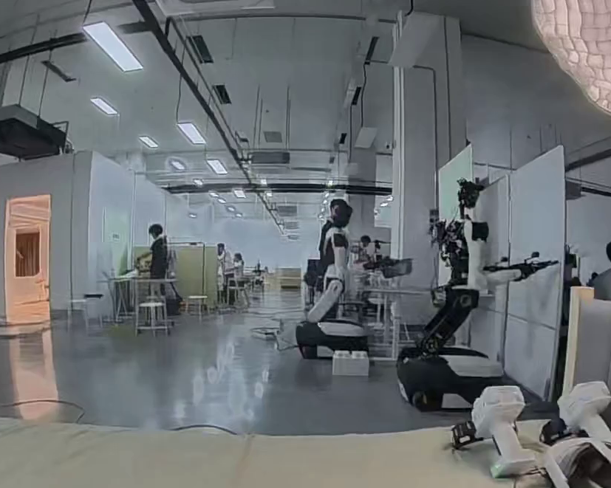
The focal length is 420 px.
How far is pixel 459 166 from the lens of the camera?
12.666 ft

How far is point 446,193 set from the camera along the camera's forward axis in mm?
4348

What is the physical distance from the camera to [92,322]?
582.4 centimetres

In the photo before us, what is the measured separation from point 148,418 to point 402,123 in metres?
5.16

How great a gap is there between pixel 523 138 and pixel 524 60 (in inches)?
53.74

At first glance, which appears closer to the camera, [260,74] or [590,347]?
[590,347]

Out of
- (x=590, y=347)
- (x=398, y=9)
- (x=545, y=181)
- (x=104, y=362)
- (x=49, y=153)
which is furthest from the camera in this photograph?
(x=49, y=153)

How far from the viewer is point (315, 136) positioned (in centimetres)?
774.8

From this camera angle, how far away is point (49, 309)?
6425mm

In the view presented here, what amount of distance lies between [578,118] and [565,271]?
587.4 cm

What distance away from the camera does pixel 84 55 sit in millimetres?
5690

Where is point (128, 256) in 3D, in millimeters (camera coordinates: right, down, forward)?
(-3092, 121, 6978)

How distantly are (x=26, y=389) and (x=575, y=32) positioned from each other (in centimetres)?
397.6

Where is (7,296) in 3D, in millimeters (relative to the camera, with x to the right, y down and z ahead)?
(-5113, 626, 6050)

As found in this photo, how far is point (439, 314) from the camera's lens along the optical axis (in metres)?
2.63

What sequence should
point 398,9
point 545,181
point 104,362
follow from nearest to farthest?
point 545,181 < point 104,362 < point 398,9

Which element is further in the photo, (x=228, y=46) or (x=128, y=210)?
(x=128, y=210)

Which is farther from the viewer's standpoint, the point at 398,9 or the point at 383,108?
the point at 383,108

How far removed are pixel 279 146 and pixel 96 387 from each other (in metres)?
5.81

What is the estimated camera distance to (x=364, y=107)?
7078 millimetres

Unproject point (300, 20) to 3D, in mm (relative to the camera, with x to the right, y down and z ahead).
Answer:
(-102, -3450, 5958)

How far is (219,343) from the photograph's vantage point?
4.68 m

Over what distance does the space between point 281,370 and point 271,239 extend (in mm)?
3725
